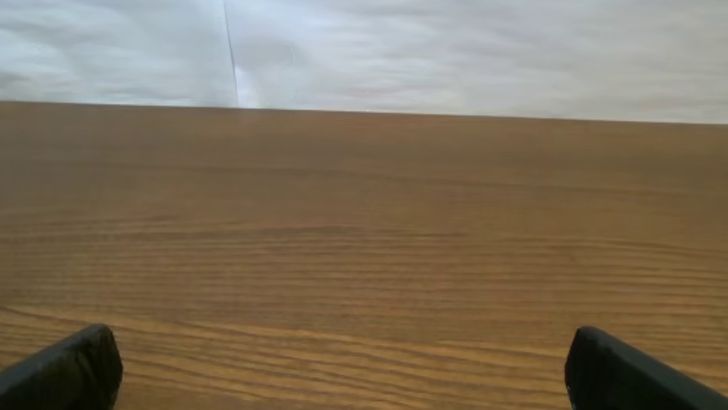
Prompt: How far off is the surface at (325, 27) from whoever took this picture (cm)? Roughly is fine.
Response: Approx. 57 centimetres.

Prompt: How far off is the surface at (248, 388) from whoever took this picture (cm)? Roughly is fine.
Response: Approx. 28 centimetres.

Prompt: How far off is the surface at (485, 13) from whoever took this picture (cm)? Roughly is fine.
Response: Approx. 55 centimetres.

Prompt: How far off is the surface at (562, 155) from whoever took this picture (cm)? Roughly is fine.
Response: Approx. 54 centimetres.

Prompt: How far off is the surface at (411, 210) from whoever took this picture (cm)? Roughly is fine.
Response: Approx. 45 centimetres.

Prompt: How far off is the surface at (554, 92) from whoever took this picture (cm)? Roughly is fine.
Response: Approx. 60 centimetres.

